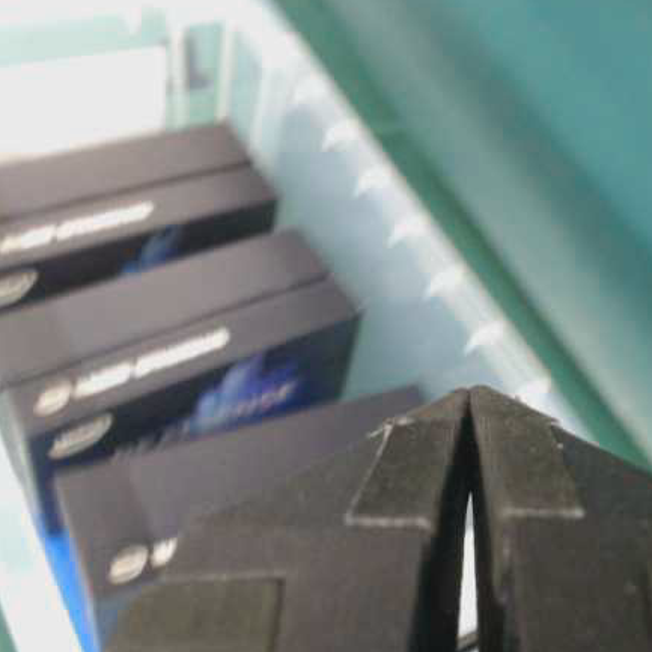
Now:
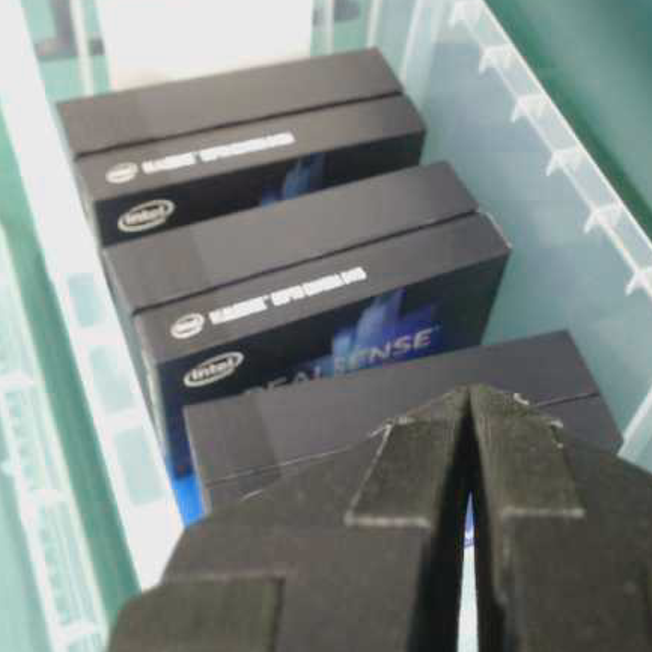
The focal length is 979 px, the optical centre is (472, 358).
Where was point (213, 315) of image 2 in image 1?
[80, 387]
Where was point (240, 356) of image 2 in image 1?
[108, 419]
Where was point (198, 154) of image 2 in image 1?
[55, 229]
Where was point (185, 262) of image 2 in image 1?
[48, 337]
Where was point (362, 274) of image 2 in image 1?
[220, 342]
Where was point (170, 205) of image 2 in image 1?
[30, 280]
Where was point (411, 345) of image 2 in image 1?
[274, 403]
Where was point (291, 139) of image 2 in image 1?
[147, 211]
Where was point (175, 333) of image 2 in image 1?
[41, 407]
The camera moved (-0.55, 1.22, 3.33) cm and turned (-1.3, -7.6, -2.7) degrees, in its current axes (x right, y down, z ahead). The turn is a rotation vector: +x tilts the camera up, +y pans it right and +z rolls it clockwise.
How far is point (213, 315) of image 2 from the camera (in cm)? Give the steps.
Same point in image 1: (80, 387)
Lens distortion: small
Corrected for the turn = (80, 387) rotated by (1.3, 7.6, 2.7) degrees = (224, 349)
Parallax in y = 349 − 315 = 34 px
Pixels from centre = 349 − 358 = -9 px
Depth = (focal length × move down − pixels from centre × move ahead) / parallax = (979 × 1.22 − (-9) × 3.33) / 34 = (1194.38 − (-29.97)) / 34 = 1224.35 / 34 = 36.0 cm
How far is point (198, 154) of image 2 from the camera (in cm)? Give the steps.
Same point in image 1: (55, 229)
Lens distortion: small
Corrected for the turn = (55, 229) rotated by (1.3, 7.6, 2.7) degrees = (207, 197)
Parallax in y = 197 − 154 = 43 px
Pixels from centre = 197 − 358 = -161 px
Depth = (focal length × move down − pixels from centre × move ahead) / parallax = (979 × 1.22 − (-161) × 3.33) / 43 = (1194.38 − (-536.13)) / 43 = 1730.51 / 43 = 40.2 cm
